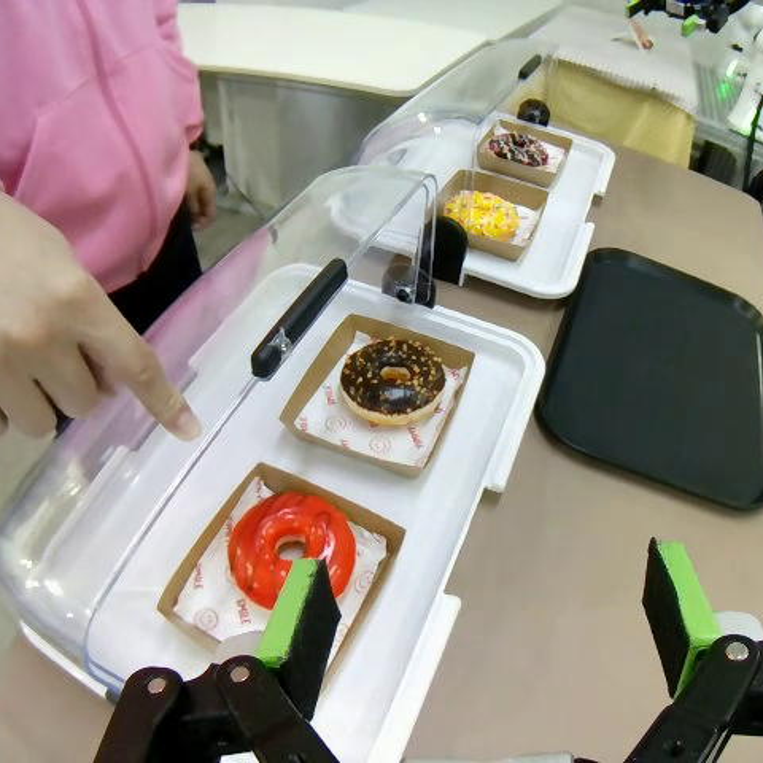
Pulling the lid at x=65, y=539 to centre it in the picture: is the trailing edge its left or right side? left
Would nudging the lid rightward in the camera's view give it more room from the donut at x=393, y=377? no
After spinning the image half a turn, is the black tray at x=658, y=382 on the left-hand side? yes
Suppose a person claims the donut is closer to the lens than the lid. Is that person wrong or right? wrong
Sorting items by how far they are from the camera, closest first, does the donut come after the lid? yes
